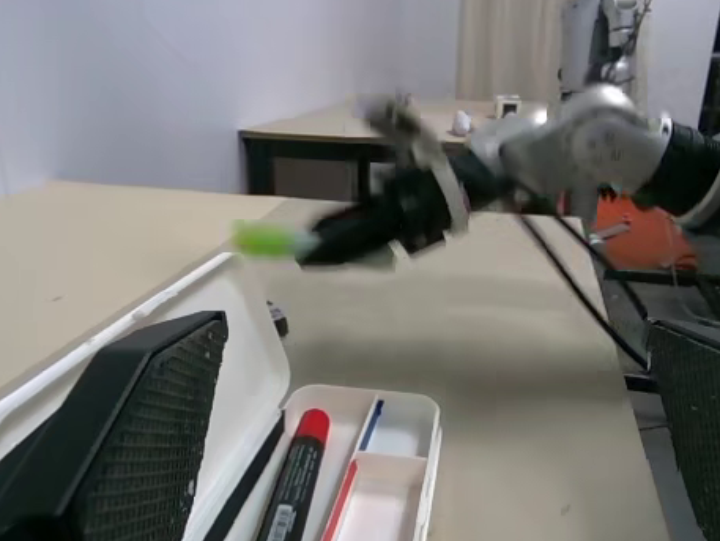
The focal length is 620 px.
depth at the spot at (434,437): 31.1 centimeters
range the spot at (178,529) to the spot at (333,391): 27.4 centimeters
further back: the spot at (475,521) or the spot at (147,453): the spot at (475,521)
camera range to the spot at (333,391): 35.5 centimeters
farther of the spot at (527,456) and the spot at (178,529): the spot at (527,456)
